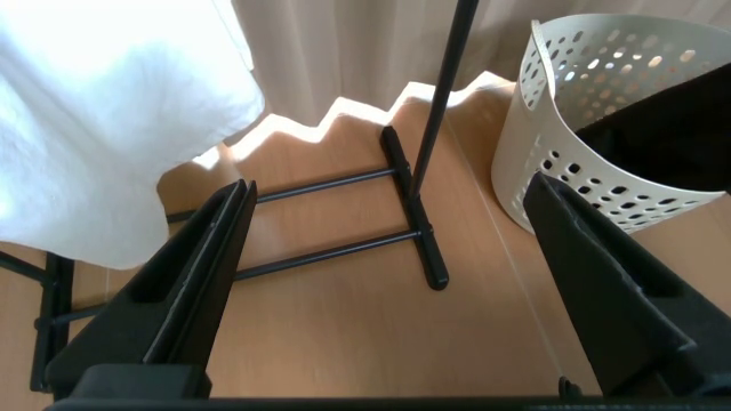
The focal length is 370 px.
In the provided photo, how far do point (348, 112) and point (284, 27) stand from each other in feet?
1.119

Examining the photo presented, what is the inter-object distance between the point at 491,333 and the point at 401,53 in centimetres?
60.9

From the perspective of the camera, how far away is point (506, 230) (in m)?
0.828

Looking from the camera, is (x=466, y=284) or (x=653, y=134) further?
(x=466, y=284)

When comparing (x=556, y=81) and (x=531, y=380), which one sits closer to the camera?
(x=531, y=380)

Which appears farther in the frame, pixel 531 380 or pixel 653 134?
pixel 531 380

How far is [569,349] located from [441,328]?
9.74 inches

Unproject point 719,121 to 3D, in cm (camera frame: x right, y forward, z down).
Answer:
(47.5, 48.7, -11.0)

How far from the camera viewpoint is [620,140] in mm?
631

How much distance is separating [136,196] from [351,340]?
0.455m

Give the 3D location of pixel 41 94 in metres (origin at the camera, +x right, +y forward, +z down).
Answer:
(-0.295, 0.342, -0.102)

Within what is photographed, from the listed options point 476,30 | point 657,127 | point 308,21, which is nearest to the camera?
point 657,127

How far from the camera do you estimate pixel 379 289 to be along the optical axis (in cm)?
76.8

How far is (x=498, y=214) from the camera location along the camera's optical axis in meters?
0.846

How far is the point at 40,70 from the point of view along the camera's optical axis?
13.28 inches

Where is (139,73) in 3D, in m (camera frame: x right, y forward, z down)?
(-0.242, 0.407, -0.144)

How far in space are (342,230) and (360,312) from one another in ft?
0.604

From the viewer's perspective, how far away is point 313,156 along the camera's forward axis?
92.1 centimetres

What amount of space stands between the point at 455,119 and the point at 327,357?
660 mm

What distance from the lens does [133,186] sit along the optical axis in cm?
47.7

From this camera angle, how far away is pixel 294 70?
0.750 metres

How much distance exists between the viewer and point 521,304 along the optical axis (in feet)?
2.464

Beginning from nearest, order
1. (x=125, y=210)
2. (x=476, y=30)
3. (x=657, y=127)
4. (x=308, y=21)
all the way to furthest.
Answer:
(x=125, y=210)
(x=657, y=127)
(x=308, y=21)
(x=476, y=30)
